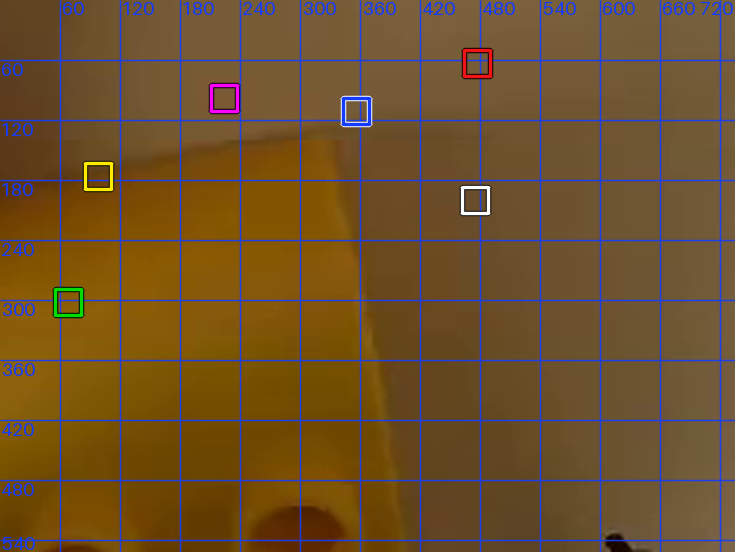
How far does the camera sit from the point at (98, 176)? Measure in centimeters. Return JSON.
{"value_cm": 8.7}
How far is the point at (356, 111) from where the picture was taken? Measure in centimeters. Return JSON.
{"value_cm": 9.1}
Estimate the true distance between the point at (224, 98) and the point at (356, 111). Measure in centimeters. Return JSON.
{"value_cm": 1.1}
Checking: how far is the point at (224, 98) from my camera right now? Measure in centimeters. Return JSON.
{"value_cm": 8.9}
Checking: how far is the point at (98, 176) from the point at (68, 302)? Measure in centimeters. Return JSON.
{"value_cm": 1.4}
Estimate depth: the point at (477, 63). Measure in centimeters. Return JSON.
{"value_cm": 9.1}
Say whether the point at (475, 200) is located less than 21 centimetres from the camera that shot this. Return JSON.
{"value": true}
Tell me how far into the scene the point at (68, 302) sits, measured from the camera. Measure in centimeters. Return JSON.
{"value_cm": 7.7}
